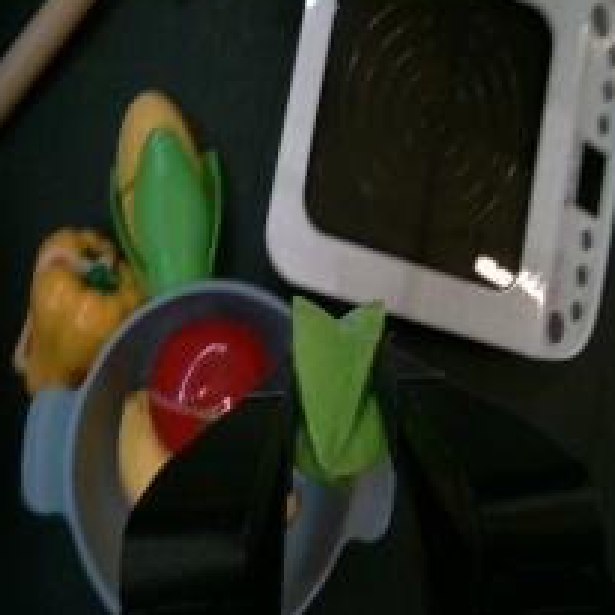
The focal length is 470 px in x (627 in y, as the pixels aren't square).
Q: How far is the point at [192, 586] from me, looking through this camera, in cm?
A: 7.0 centimeters
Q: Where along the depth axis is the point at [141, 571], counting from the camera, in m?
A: 0.070 meters
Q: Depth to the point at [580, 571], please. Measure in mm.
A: 70 millimeters
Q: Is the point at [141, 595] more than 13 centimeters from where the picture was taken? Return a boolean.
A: false
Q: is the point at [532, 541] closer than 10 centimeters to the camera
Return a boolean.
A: true
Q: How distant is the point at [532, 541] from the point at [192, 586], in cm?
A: 5.2 centimeters
